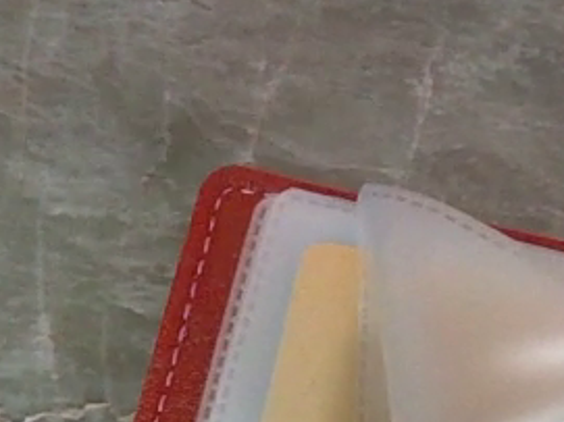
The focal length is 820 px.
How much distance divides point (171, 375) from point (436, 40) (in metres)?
0.06

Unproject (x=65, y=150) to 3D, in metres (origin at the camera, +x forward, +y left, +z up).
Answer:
(0.123, 0.030, 0.008)

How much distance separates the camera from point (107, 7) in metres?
0.12

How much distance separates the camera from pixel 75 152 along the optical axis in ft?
0.40

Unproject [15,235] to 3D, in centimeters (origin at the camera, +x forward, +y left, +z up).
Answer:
(12.2, 3.6, -0.4)

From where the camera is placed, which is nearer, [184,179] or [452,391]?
[452,391]

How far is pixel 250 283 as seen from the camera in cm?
11.2

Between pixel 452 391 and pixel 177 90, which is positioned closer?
pixel 452 391

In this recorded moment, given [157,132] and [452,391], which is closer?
[452,391]

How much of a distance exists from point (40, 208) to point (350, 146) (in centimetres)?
4.4

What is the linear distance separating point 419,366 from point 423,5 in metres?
0.05

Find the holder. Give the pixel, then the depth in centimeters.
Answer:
(171, 391), 11.3 centimeters

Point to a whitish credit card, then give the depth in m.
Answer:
[298,410], 0.106 m

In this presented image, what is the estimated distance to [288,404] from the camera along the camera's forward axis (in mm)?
107

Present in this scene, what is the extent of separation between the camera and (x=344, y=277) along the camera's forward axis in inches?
4.27

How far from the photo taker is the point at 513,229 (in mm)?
107

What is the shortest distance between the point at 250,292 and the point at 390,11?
4.4 centimetres

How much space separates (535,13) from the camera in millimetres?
111

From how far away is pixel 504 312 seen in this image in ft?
0.32
